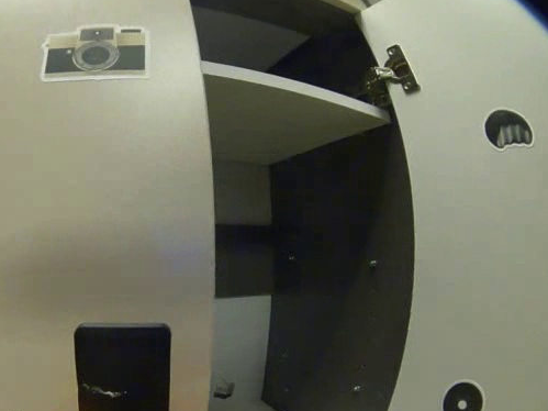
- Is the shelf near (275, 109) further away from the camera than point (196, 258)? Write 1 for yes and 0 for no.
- 1
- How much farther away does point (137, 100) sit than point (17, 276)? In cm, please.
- about 3.5 cm
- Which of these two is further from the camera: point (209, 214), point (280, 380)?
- point (280, 380)
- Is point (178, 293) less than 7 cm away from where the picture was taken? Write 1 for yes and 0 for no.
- 0
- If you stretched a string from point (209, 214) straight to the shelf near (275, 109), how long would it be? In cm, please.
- about 15.1 cm
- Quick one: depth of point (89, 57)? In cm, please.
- about 14.0 cm
